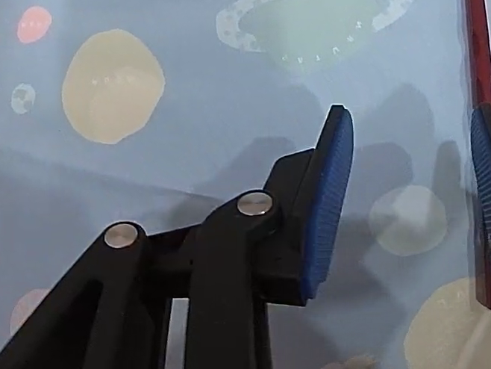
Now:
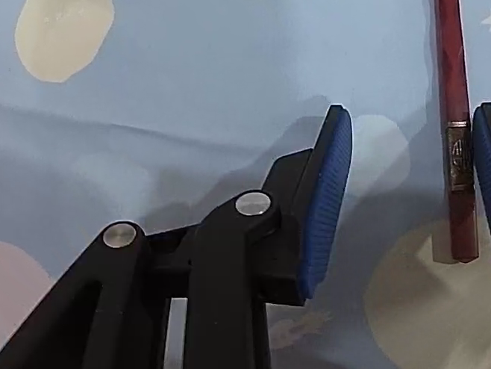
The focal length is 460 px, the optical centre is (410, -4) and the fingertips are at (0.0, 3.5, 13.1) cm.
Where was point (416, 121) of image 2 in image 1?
[451, 191]
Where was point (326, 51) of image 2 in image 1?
[370, 126]
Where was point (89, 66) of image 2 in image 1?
[141, 132]
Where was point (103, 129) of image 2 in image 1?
[157, 192]
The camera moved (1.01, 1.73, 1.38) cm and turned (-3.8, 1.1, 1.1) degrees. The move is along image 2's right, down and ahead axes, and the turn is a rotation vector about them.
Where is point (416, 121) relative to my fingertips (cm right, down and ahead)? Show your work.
Same point in image 1: (451, 191)
Lens distortion: too large to triangulate
Depth ≈ 13.0 cm
Right of the camera = (x - centre x) × depth / focal length = (416 - 410) × 13.0 / 460 = 0.2 cm
Down from the camera = (y - centre y) × depth / focal length = (121 - (-4)) × 13.0 / 460 = 3.5 cm
Offset = (right, down, depth) - fingertips = (0.2, 3.5, 13.0) - (0.0, 3.5, 13.1) = (0.2, 0.0, -0.1) cm
Is that point where the fingertips would close? yes
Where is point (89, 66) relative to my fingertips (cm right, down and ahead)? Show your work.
Same point in image 1: (141, 132)
Lens distortion: too large to triangulate
Depth ≈ 12.6 cm
Right of the camera ≈ -10.8 cm
Down from the camera ≈ 2.4 cm
Offset = (right, down, depth) - fingertips = (-10.8, 2.4, 12.6) - (0.0, 3.5, 13.1) = (-10.8, -1.1, -0.5) cm
Is that point where the fingertips would close? no
